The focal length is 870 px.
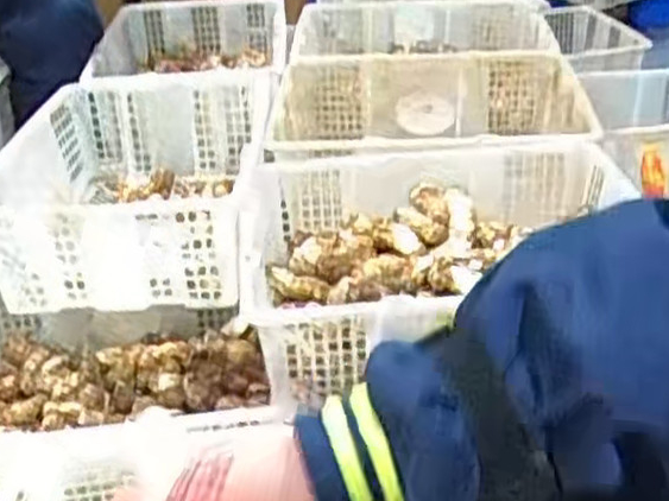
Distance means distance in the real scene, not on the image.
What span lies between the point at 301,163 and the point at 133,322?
1.099ft

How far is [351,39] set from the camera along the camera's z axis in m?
1.576

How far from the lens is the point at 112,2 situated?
5.966 feet

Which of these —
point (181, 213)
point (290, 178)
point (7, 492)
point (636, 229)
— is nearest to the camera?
point (636, 229)

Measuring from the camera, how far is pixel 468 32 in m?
1.588

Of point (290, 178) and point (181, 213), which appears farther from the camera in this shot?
point (290, 178)

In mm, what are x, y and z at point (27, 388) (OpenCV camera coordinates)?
(-382, 172, 1094)

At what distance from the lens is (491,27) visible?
62.96 inches

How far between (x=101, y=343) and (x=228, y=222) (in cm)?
35.4

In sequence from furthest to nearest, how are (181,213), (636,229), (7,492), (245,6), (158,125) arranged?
(245,6) > (158,125) > (181,213) > (7,492) > (636,229)

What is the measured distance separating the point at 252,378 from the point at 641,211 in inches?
34.58

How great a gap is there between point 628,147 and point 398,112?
0.364 m

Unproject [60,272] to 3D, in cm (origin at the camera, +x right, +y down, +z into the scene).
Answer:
(-33.5, 2.6, 106.4)

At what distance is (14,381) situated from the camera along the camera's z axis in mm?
1097

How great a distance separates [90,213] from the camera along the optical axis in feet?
3.331

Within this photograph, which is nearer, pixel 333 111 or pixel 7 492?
pixel 7 492

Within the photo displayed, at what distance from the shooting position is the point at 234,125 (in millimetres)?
1350

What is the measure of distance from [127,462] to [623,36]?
1.507m

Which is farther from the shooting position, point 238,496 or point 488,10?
point 488,10

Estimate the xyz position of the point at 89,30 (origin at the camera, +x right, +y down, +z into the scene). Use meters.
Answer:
(-0.400, -0.361, 1.408)

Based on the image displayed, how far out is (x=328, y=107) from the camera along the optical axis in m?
1.393

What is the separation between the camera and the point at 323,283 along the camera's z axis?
1011 mm

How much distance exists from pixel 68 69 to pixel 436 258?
2.410 ft
